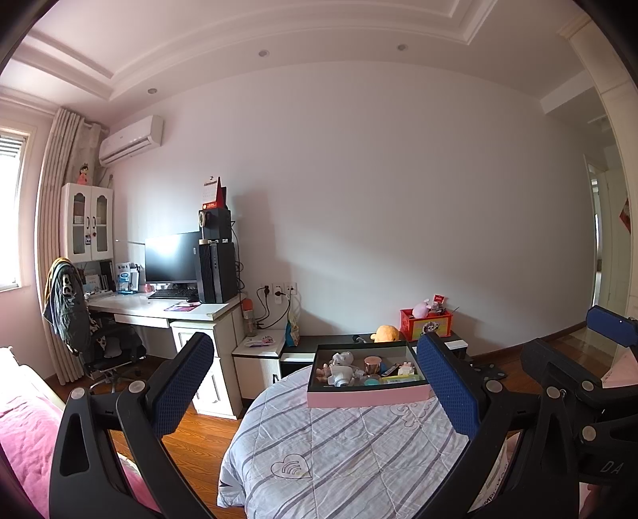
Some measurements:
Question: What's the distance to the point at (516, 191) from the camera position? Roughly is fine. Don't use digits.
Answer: one hundred fifty-one centimetres

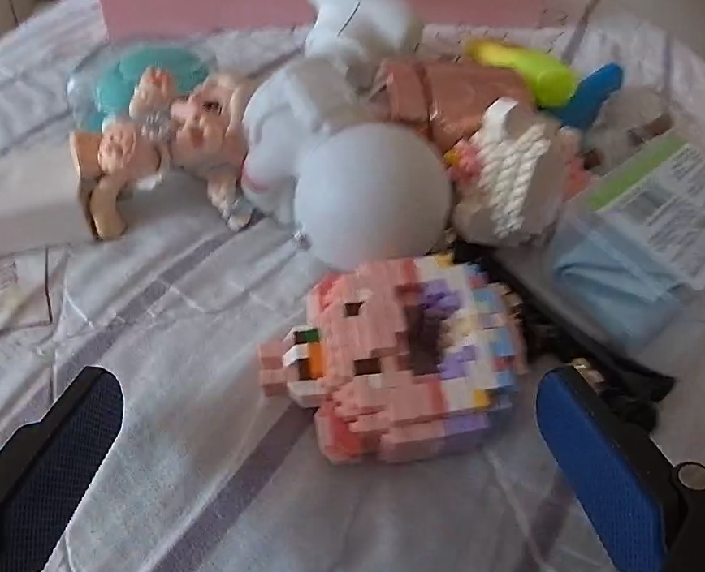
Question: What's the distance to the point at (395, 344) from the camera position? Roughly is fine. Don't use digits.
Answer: eleven centimetres

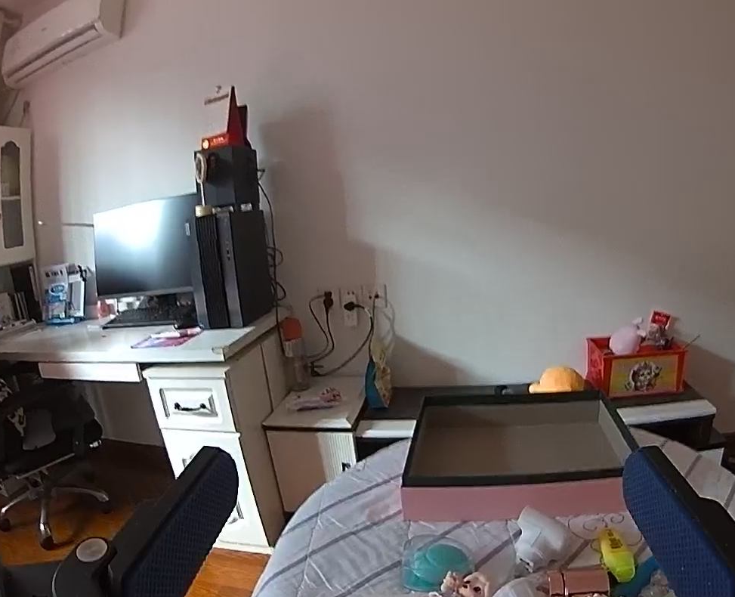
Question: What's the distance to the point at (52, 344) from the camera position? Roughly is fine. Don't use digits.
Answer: one hundred forty-eight centimetres

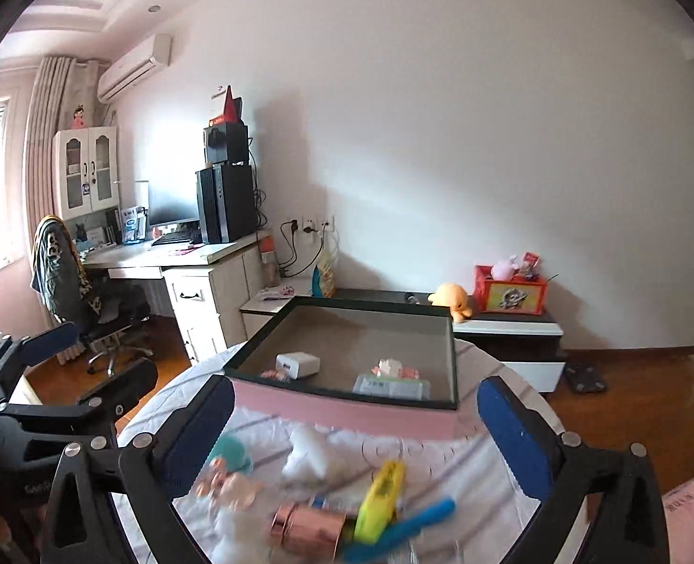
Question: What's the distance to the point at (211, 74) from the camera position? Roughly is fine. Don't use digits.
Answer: one hundred thirty-two centimetres

